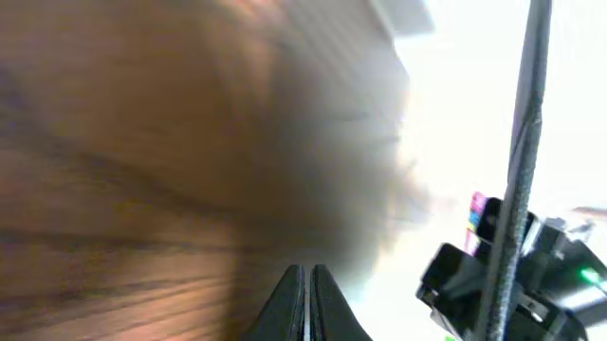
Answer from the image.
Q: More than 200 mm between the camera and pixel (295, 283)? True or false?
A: False
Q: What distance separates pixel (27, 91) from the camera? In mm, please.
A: 66 mm
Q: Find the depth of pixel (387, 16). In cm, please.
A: 23.5 cm
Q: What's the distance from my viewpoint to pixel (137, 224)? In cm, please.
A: 9.2 cm
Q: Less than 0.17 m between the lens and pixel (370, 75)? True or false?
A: False
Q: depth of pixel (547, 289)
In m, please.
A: 0.274 m
